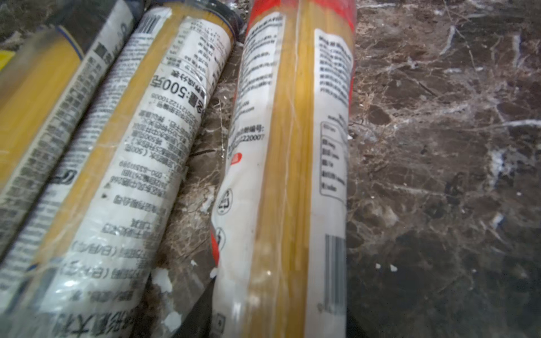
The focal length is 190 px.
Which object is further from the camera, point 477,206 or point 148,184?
point 477,206

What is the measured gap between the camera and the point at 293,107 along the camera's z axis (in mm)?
83

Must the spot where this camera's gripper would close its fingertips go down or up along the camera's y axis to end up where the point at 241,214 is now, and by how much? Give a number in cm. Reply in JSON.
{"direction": "up", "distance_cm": 3.7}

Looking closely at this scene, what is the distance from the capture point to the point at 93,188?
0.082 m

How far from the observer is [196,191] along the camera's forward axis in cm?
11.7

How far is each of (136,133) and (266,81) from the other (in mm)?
68

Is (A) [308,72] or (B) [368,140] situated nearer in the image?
(A) [308,72]

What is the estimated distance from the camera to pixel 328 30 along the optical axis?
0.102 meters

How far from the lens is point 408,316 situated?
0.309 ft

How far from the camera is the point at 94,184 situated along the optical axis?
82 millimetres

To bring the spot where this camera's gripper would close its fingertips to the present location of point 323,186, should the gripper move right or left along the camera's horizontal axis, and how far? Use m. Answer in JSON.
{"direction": "right", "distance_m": 0.022}

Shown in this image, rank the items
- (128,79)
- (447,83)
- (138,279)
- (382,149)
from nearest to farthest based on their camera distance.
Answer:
(138,279), (128,79), (382,149), (447,83)

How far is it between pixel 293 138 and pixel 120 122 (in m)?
0.086

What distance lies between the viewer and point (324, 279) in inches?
2.45

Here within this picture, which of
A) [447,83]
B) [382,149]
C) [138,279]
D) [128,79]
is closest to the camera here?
[138,279]

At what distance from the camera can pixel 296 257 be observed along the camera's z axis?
62 millimetres

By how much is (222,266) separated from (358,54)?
0.600 feet

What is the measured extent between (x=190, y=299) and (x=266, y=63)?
10.4cm

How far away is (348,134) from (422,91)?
7.3 cm

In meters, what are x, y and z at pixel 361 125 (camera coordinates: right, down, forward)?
(0.066, -0.033, 0.135)

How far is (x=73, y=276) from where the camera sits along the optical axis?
7.0 cm

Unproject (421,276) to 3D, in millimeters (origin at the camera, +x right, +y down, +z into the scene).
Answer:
(82, 50, 100)

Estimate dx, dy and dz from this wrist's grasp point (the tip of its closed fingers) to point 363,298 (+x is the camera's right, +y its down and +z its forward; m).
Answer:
(0.050, 0.009, 0.003)

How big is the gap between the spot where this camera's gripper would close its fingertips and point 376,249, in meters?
0.063

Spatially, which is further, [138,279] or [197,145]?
[197,145]

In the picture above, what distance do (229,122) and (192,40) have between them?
0.054m

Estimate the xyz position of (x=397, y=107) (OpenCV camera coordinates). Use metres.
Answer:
(0.096, -0.047, 0.141)
